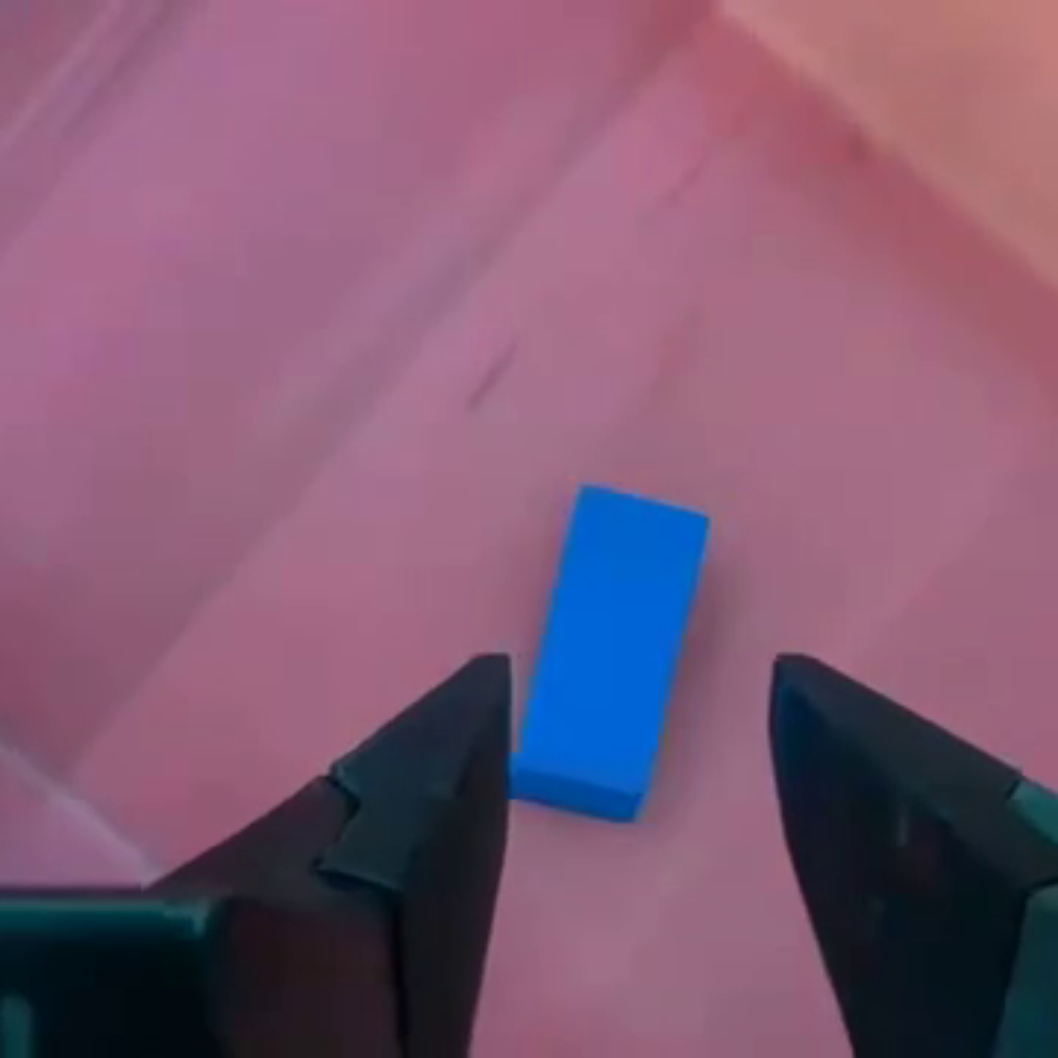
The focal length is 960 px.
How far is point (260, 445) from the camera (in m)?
0.15
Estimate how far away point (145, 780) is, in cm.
14.8
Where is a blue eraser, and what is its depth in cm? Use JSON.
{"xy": [639, 539], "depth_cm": 14.5}
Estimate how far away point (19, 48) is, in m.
0.15
